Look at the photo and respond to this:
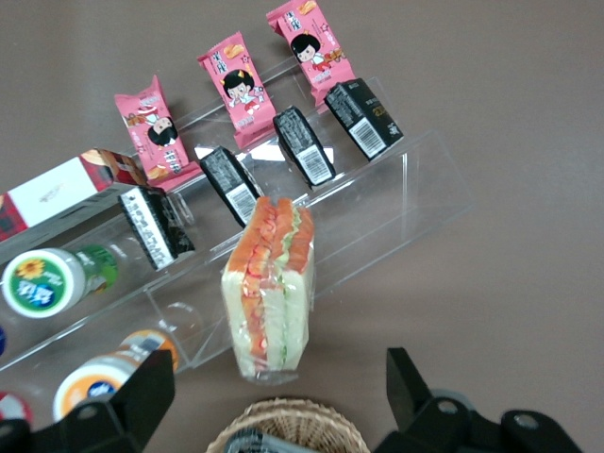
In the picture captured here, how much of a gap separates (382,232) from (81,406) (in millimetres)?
405

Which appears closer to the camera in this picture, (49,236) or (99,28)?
(49,236)

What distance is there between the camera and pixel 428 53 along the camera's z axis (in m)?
0.469

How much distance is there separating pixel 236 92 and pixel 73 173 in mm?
181

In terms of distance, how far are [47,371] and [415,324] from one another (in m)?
0.467

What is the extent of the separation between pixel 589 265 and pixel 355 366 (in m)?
0.338

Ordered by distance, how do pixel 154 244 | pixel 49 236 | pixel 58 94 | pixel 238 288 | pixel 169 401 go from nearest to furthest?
1. pixel 169 401
2. pixel 238 288
3. pixel 154 244
4. pixel 49 236
5. pixel 58 94

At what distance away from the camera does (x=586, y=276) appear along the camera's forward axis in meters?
0.477

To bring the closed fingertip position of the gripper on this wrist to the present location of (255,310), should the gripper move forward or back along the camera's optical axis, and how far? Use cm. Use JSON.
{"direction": "forward", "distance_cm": 7.5}

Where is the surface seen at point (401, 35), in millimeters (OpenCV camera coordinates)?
(124, -249, 468)

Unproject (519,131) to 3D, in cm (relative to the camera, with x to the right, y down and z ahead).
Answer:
(28.0, -12.6, 47.4)

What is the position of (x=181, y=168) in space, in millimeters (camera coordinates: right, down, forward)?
(-136, -64, 396)

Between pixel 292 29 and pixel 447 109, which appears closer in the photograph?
pixel 292 29

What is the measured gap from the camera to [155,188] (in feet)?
1.117

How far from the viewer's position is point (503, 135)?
1.552ft

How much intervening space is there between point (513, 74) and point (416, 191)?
203 mm

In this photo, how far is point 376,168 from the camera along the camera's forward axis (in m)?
0.466

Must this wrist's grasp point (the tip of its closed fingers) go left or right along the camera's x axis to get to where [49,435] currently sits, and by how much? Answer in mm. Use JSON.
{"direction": "left", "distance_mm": 58}

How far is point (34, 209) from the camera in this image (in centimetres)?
34.2

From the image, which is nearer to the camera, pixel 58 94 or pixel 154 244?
pixel 154 244

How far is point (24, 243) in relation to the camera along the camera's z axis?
38.5 cm

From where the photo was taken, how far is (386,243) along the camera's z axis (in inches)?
18.39

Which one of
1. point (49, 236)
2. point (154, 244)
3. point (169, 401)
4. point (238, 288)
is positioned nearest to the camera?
point (169, 401)

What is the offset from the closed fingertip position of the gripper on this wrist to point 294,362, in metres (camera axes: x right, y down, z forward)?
(0.000, 0.058, 0.142)

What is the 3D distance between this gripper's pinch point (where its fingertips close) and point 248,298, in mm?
71

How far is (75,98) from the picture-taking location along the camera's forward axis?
0.454 m

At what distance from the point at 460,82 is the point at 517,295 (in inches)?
11.39
